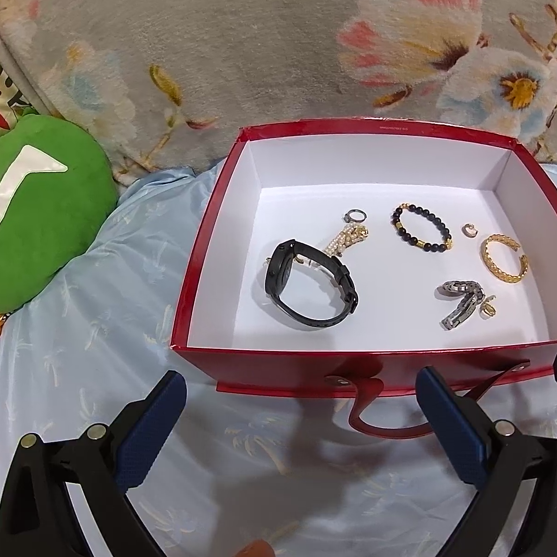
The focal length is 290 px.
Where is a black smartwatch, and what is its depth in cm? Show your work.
Location: (281, 261)
Edges: (267, 268), (356, 306)
Size in pixels = sqrt((356 - 267)**2 + (306 - 268)**2) = 97 px
Actual size ~ 8.0 cm
Distance from the camera = focal length * actual size / size in pixels = 290 * 8.0 / 97 = 23.9 cm
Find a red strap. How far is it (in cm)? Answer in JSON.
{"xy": [368, 390], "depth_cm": 15.6}
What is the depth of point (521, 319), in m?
0.22
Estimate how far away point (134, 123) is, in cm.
31.1
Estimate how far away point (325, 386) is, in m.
0.19
